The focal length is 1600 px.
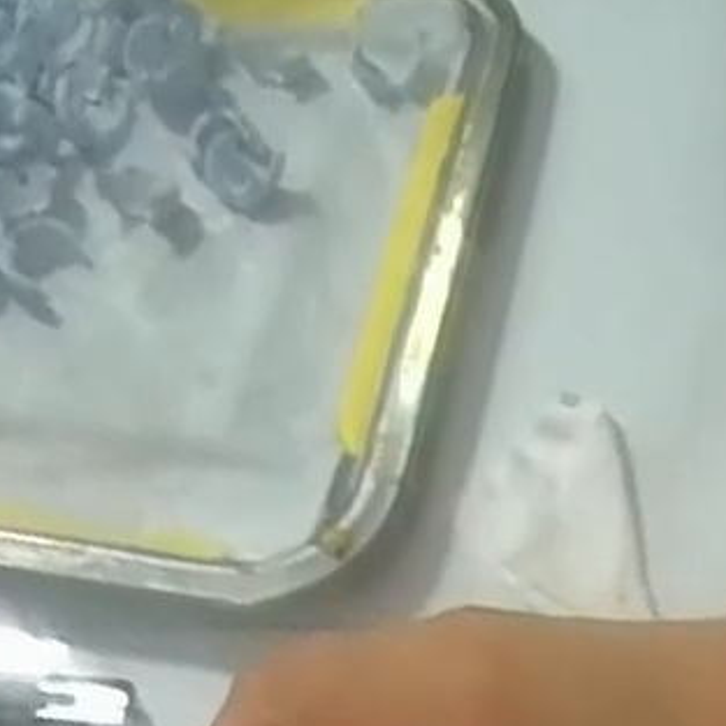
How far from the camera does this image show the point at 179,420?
1.556 feet

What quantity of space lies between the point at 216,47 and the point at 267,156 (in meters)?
0.055

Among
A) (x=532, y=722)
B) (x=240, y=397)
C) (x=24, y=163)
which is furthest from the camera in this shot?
(x=24, y=163)

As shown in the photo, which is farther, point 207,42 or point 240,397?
point 207,42

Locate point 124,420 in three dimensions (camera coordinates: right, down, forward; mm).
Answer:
(-71, 17, 477)

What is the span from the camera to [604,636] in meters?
0.331

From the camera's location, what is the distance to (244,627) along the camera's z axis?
41.7 centimetres

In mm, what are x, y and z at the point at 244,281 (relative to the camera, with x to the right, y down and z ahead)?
(-37, -25, 495)

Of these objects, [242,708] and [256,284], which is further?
[256,284]

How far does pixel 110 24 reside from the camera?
1.837 ft

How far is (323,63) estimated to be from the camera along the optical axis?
0.554 m

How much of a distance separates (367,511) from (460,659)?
9.9 cm

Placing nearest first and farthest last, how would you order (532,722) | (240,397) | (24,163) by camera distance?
(532,722)
(240,397)
(24,163)

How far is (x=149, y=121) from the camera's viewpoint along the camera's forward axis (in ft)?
1.782

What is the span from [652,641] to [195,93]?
0.943 feet

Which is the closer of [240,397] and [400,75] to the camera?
[240,397]

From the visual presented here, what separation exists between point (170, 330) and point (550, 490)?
0.131m

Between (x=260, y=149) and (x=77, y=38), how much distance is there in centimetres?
8.2

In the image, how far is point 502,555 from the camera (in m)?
0.426

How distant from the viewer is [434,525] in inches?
16.84

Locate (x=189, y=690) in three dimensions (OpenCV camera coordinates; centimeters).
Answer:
(-4.4, 8.4, 41.2)

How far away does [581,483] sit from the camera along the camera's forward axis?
43.7 cm

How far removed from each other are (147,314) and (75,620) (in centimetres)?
11.3
